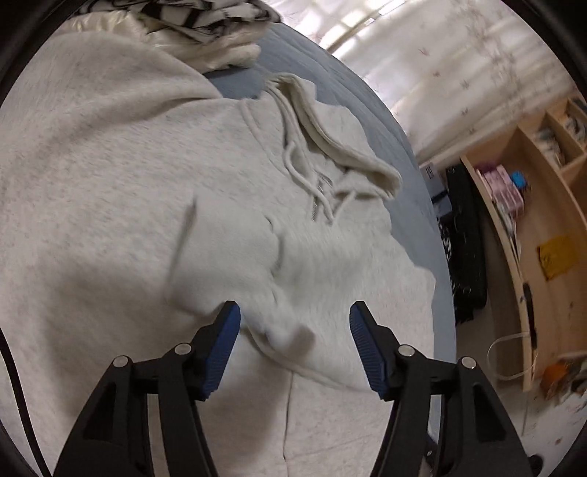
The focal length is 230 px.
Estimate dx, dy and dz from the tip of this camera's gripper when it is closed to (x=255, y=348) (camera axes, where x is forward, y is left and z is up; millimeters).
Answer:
(17, 26, -34)

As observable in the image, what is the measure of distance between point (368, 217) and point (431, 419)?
0.40 m

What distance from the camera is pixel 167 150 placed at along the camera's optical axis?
15.3 centimetres

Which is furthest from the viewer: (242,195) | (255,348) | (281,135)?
(281,135)

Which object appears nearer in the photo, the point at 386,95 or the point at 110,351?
the point at 110,351

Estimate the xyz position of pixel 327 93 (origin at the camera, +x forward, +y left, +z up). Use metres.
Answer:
(0.446, -0.083, 0.378)

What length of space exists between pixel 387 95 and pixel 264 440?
1371 mm

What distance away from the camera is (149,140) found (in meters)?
0.14

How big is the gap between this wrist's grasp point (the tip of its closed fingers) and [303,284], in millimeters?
51

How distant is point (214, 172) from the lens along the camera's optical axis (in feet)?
0.58

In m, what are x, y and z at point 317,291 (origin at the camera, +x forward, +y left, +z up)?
(0.192, -0.021, -0.035)

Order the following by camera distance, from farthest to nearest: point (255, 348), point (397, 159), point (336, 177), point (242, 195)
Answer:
point (397, 159) > point (336, 177) > point (242, 195) > point (255, 348)

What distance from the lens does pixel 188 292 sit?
12.7 centimetres

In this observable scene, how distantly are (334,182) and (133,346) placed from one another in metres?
0.28

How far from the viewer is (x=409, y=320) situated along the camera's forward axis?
303 mm

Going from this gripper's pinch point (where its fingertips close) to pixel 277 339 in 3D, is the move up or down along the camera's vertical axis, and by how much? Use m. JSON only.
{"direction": "down", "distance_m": 0.028}

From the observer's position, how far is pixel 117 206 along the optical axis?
0.381ft

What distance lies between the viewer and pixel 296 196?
0.23 meters

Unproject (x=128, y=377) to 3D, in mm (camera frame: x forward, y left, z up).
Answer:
(53, 56, -43)

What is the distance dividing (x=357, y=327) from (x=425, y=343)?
1.021 ft

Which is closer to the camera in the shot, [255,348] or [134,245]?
[134,245]

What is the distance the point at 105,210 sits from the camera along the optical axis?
0.358 feet

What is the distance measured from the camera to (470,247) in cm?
80.2

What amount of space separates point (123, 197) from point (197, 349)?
4.66 inches

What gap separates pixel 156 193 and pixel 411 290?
37.1 cm

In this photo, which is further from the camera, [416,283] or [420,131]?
[420,131]

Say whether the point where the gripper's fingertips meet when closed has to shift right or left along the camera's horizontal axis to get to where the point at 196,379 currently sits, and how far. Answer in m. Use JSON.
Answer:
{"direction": "left", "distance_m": 0.033}
